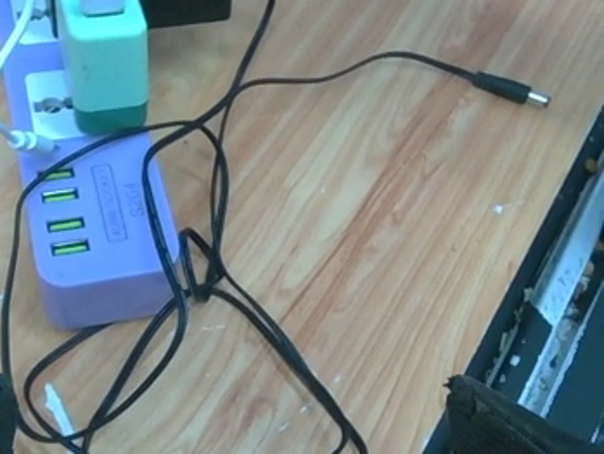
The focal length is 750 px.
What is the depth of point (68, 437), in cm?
23.9
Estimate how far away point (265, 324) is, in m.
0.283
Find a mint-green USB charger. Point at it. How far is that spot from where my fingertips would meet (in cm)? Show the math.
Where the fingertips would meet: at (227, 392), depth: about 14.9 cm
Mint-green USB charger: at (102, 40), depth: about 23.8 cm
Forward = object depth - fingertip depth = 23.8 - 14.9 = 8.9 cm
Right of the fingertips: about -4.0 cm
Down from the fingertips: about -10.1 cm
Distance = sqrt(forward^2 + right^2 + down^2) = sqrt(8.9^2 + (-4.0)^2 + (-10.1)^2) = 14.0 cm
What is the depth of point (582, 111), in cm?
35.4
